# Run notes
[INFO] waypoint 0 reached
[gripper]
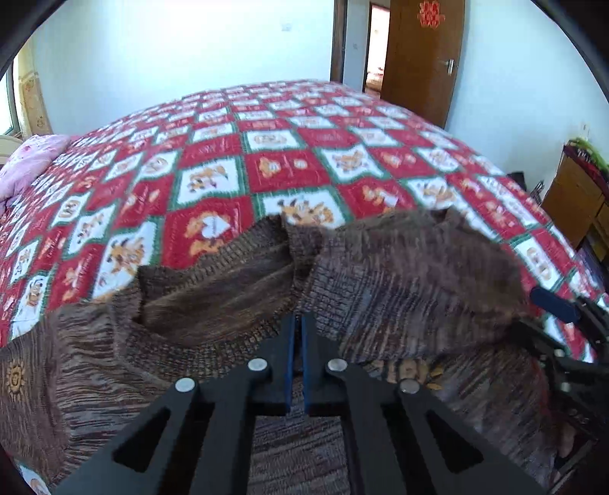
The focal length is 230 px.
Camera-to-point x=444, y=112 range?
Roughly 1.490m
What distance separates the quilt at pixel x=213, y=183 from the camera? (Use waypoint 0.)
Roughly 0.251m
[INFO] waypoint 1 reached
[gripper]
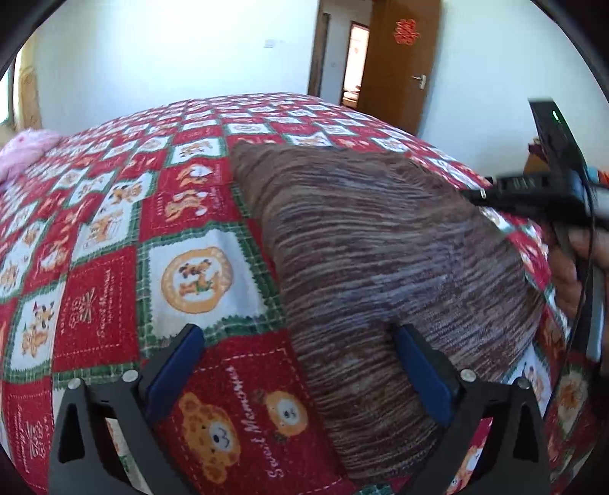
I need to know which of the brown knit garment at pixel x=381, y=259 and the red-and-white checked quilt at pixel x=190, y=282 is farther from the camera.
The red-and-white checked quilt
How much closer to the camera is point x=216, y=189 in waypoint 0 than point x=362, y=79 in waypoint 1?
1.862m
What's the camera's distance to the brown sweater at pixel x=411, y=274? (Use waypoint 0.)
Roughly 0.137m
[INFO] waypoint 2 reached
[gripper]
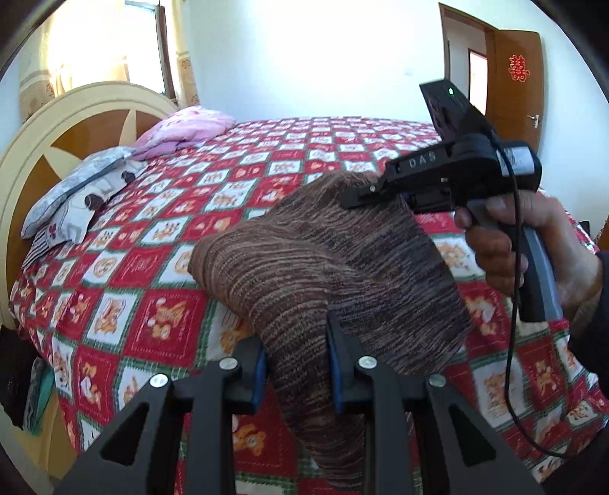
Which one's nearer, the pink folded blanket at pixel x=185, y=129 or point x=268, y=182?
Point x=268, y=182
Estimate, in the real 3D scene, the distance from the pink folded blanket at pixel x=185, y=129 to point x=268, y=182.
Roughly 0.815m
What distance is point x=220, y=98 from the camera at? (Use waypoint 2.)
Roughly 1.790m
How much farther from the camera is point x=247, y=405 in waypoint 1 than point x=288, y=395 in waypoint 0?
0.024m
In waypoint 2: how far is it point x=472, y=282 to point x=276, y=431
Roughly 0.270m
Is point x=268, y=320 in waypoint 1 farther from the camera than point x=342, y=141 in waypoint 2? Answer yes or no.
No
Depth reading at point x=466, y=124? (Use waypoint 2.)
Roughly 0.112m
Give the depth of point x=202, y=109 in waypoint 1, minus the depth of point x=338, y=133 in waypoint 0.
0.247m
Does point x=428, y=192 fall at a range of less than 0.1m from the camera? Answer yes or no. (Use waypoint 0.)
No
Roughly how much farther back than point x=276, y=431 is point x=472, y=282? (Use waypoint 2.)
Roughly 0.085m
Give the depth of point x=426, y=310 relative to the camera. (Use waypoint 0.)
Roughly 0.128m
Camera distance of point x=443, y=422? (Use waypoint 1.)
Roughly 0.050m
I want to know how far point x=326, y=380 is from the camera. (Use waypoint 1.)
Roughly 0.090m
